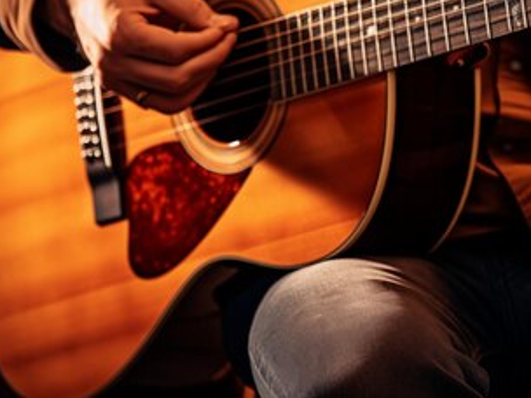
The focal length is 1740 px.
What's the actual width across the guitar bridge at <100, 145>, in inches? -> 1.6 inches
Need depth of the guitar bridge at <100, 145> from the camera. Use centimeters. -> 165.8 centimeters
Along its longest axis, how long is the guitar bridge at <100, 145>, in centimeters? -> 14.9 centimeters
